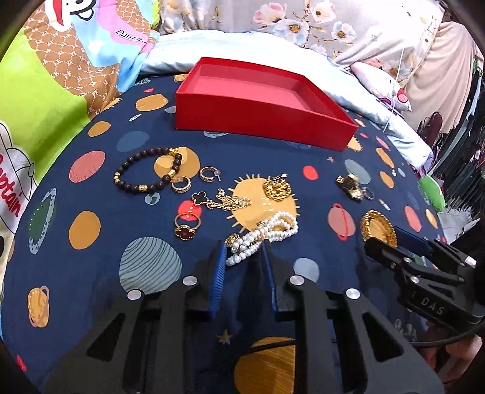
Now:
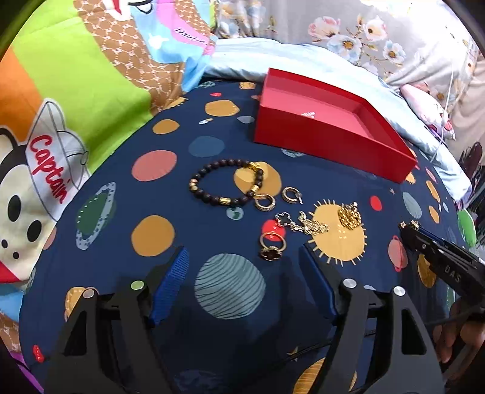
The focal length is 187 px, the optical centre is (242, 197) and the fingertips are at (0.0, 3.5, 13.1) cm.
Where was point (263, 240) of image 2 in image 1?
[177, 220]
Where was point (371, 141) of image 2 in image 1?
[305, 112]
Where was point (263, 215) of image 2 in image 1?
[180, 197]
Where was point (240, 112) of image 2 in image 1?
[168, 103]
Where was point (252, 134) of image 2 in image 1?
[174, 122]
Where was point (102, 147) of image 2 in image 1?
[47, 157]
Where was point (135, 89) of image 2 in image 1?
[72, 97]
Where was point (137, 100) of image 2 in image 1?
[73, 107]
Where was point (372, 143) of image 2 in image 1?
[305, 113]
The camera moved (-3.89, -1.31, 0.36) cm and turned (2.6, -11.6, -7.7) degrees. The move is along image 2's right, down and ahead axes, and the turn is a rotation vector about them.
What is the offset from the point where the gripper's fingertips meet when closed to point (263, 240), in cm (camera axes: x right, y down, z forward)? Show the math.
Same point in image 1: (177, 220)
Lens distortion: too large to triangulate
Estimated depth ~ 13.9 cm
Right of the camera = (x - centre x) * depth / focal length = (263 - 242) * 13.9 / 187 = 1.6 cm
Down from the camera = (y - centre y) * depth / focal length = (240 - 197) * 13.9 / 187 = 3.2 cm
From the fingertips = (right, down, depth) - fingertips = (1.6, 3.2, 13.9) - (0.0, 3.5, 13.1) = (1.6, -0.3, 0.8) cm
Would closing now pinch that exact spot? maybe
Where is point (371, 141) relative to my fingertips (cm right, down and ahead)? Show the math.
Same point in image 1: (305, 112)
Lens distortion: too large to triangulate
Estimated depth ~ 17.6 cm
Right of the camera ~ 15.3 cm
Down from the camera ~ -6.5 cm
From the fingertips = (right, down, depth) - fingertips = (15.3, -6.5, 17.6) - (0.0, 3.5, 13.1) = (15.3, -10.0, 4.5) cm
Would closing now pinch that exact spot? no
